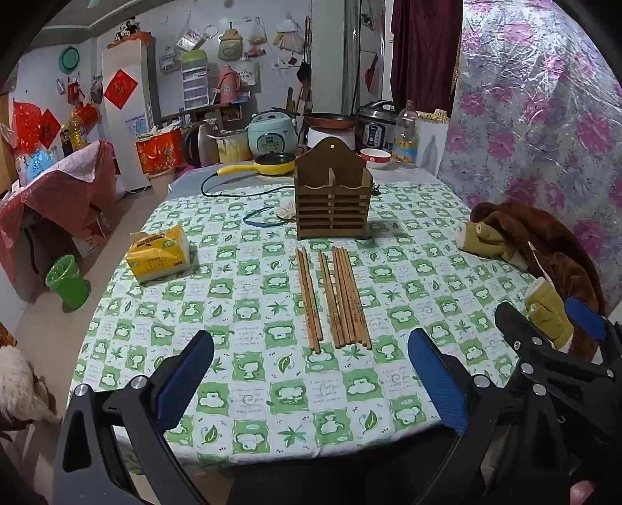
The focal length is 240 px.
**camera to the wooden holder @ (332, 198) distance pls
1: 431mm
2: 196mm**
1

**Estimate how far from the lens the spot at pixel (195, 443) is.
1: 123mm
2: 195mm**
2

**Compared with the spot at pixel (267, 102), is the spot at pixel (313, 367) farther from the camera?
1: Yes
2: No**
2

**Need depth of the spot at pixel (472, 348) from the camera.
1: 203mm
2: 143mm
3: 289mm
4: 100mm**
3

